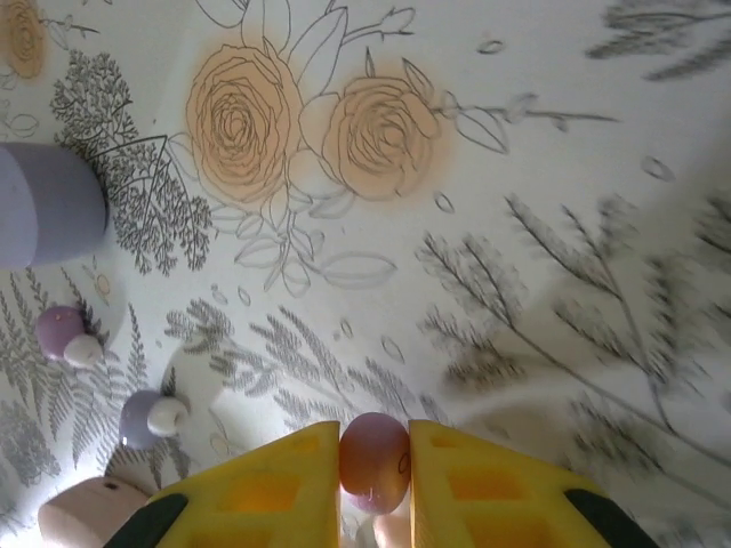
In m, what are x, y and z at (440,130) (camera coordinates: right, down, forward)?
(0.014, -0.029, 0.090)

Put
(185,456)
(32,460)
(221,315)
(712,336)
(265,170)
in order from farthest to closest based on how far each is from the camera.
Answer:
(32,460)
(185,456)
(221,315)
(265,170)
(712,336)

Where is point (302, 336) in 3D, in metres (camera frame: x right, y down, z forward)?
(-0.018, 0.017, 0.120)

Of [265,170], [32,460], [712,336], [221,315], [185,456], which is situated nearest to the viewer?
[712,336]

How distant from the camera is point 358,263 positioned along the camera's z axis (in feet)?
0.350

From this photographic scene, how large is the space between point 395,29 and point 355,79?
0.042 ft

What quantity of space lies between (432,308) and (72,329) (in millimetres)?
146

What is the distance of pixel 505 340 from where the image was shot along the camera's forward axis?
93mm

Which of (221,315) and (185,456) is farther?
(185,456)

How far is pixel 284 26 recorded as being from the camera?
0.335ft

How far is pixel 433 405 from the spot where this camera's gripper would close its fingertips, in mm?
19

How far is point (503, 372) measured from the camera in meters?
0.094

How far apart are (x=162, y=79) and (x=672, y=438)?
0.150 m

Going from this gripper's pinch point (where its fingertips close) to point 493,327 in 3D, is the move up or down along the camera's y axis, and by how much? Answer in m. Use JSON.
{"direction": "up", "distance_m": 0.024}

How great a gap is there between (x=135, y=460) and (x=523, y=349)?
0.168 meters

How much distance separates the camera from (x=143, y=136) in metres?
0.135

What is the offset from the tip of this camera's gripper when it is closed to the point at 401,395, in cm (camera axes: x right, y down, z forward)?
(0.7, -0.6, 1.5)

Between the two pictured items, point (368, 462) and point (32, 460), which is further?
point (32, 460)

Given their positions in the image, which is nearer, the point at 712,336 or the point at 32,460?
the point at 712,336

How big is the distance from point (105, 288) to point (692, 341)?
17.7 centimetres

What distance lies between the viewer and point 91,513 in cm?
16.7

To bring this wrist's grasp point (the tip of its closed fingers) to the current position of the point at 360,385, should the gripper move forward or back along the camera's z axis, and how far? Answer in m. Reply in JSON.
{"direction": "forward", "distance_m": 0.021}

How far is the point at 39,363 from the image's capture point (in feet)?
0.679

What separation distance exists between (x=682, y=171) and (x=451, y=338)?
0.052 meters

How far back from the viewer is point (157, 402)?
0.492ft

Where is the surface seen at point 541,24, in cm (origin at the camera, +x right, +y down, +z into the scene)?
(3.0, -4.3, 7.7)

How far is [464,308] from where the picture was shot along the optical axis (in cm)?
9.6
